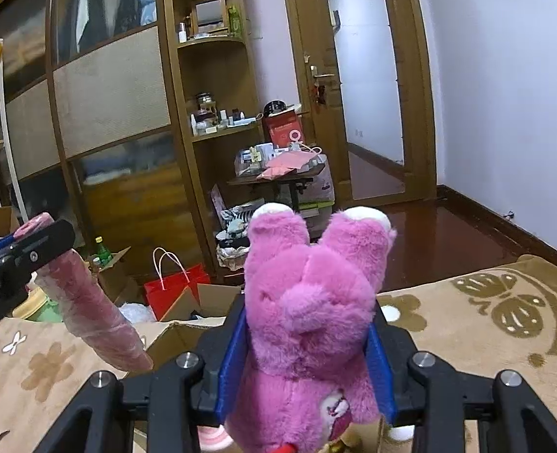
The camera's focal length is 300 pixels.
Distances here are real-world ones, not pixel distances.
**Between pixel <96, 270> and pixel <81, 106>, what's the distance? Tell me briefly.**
About 77.6 centimeters, straight-line.

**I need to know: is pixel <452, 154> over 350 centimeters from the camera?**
no

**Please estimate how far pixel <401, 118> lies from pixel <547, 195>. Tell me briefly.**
Approximately 111.7 centimeters.

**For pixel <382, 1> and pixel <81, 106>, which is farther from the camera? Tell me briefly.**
I'd go with pixel <382, 1>.

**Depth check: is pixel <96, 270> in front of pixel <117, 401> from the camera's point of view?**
no

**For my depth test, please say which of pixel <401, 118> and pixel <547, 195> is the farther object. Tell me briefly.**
pixel <401, 118>

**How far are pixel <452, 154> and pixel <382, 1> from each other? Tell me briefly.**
Best guess: 115.4 centimeters.

